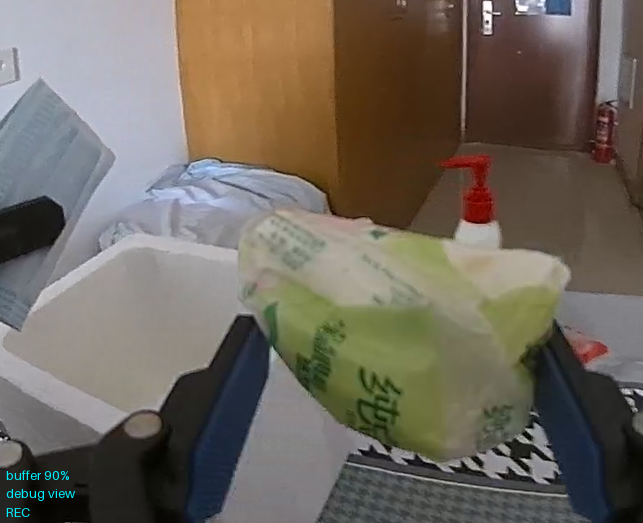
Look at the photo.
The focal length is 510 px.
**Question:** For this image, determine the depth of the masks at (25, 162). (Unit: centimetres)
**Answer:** 16.8 centimetres

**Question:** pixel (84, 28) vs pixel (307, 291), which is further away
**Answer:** pixel (84, 28)

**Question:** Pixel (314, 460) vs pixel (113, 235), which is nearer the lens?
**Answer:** pixel (314, 460)

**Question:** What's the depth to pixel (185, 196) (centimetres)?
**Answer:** 154.1 centimetres

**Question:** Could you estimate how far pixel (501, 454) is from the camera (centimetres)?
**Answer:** 35.2 centimetres

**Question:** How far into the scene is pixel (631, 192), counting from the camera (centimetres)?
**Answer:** 257.8 centimetres

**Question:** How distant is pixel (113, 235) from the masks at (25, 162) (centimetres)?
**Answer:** 127.9 centimetres

